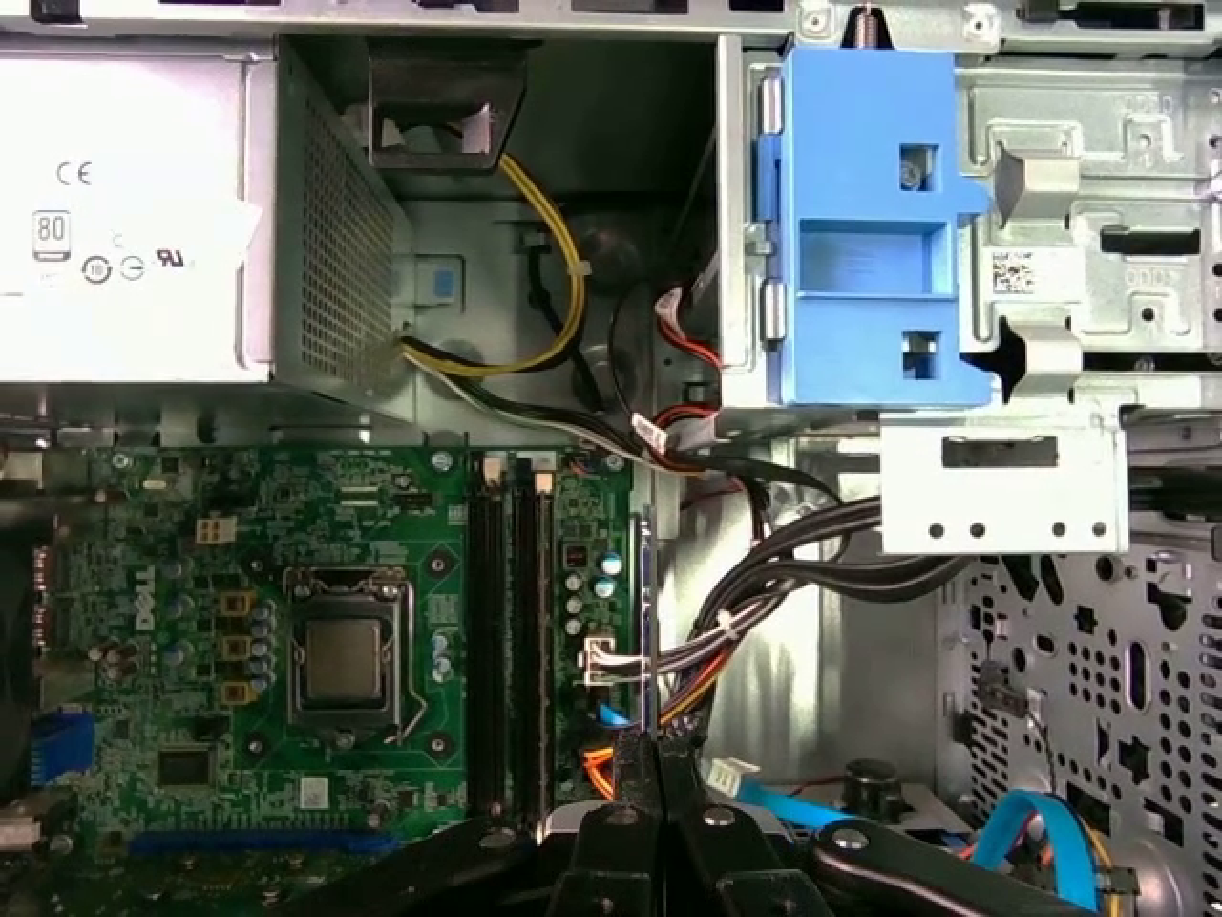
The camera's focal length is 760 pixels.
- Does the CPU socket come in narrower than 3in?
[a] Yes
[b] No
- [a] Yes
- To move the CPU socket at (354, 610) onto the spot where the green motherboard at (294, 639) is, which way and how far in camera left/right, up/down and forward/back?
[a] 0.9in left; 0.5in down; 0.1in back
[b] 0.9in right; 0.5in down; 0.1in back
- [a] 0.9in left; 0.5in down; 0.1in back
